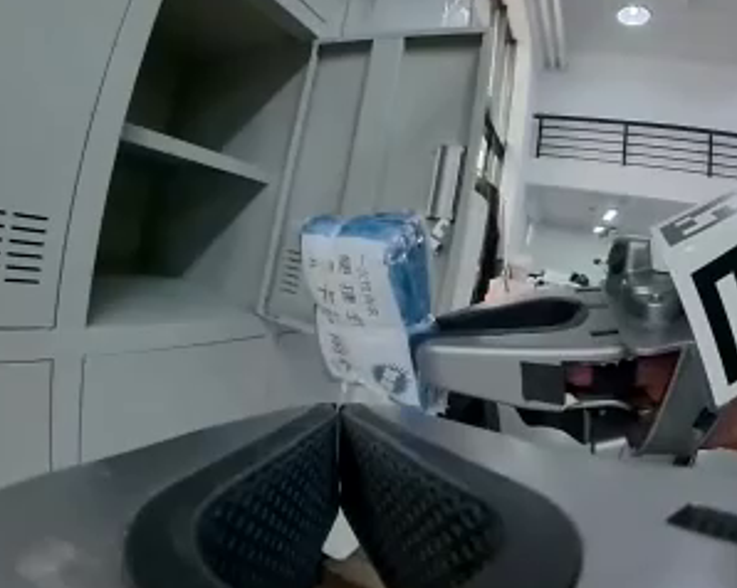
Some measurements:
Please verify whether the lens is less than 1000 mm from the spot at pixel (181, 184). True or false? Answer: True.
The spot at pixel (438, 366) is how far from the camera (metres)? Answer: 0.196 m.
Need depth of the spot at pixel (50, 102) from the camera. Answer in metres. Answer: 0.211 m.
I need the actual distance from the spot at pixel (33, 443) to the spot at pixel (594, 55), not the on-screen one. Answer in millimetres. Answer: 8345 mm.
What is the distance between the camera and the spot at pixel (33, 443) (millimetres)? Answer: 274 mm.
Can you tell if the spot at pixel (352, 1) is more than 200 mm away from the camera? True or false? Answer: True.
